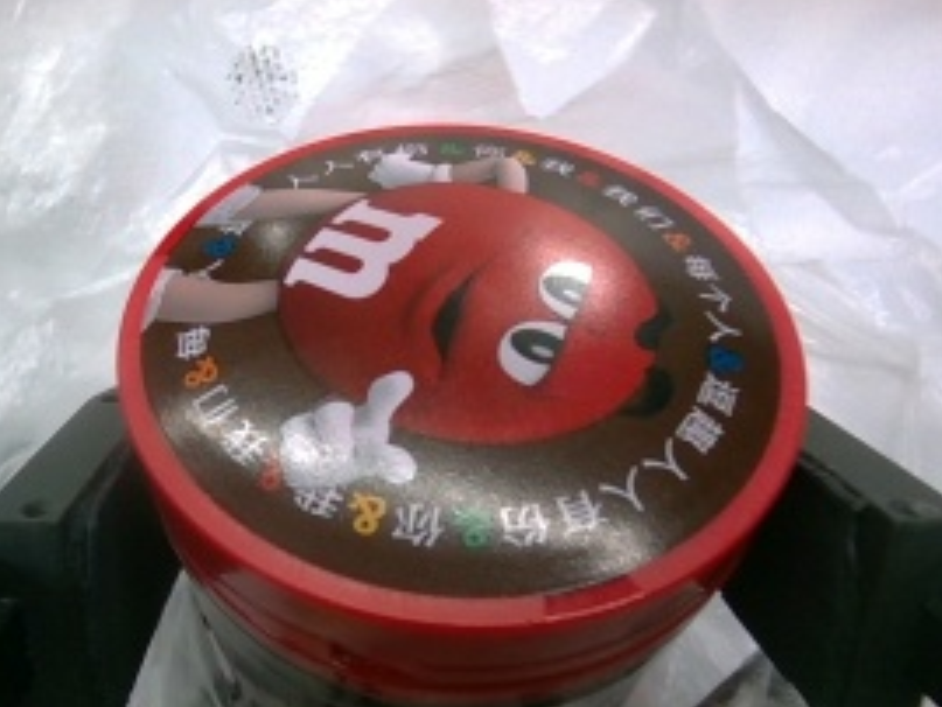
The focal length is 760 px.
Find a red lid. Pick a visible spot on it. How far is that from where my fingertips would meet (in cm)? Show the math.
Where the fingertips would meet: pixel (454, 446), depth ~ 11.2 cm
Red lid: pixel (460, 358), depth ~ 7.3 cm
Ahead = object depth - fingertip depth = 7.3 - 11.2 = -3.9 cm
Right of the fingertips ~ -0.3 cm
Down from the fingertips ~ -1.1 cm
Straight-line distance = sqrt(ahead**2 + right**2 + down**2) = sqrt((-3.9)**2 + (-0.3)**2 + (-1.1)**2) = 4.1 cm
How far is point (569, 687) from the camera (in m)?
0.067
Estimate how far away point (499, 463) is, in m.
0.066
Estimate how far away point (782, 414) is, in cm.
7.0
